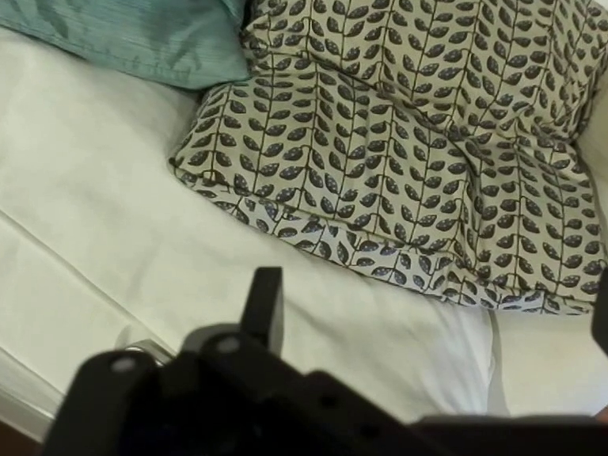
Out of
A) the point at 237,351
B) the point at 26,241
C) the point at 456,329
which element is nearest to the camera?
the point at 237,351

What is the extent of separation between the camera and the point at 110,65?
573mm

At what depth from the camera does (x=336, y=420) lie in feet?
0.286

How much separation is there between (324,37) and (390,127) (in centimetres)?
12.0

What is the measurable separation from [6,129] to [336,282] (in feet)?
1.094

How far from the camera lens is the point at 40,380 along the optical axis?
54.4cm

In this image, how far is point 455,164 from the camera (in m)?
0.580

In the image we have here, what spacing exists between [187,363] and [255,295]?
2.7cm

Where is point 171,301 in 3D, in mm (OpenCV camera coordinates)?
(-118, 66, 526)

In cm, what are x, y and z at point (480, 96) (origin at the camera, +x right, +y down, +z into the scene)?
(17.7, -13.3, 57.8)

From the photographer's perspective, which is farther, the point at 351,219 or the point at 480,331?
the point at 480,331

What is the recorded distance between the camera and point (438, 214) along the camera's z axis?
0.571m

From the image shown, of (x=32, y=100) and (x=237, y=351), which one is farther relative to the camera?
(x=32, y=100)

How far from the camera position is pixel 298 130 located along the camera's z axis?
1.809 ft

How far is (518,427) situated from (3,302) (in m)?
0.537

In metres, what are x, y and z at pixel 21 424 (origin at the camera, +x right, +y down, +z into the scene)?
(-0.823, 0.576, 1.734)

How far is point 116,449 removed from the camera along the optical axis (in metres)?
0.089

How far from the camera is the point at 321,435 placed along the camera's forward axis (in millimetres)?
84

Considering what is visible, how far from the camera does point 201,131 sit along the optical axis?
1.782 ft

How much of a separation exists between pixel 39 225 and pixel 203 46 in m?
0.230

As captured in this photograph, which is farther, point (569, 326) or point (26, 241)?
point (569, 326)

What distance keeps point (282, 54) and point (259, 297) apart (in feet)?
1.674

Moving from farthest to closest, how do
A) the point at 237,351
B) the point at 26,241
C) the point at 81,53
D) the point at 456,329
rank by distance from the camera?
the point at 456,329 > the point at 81,53 > the point at 26,241 > the point at 237,351
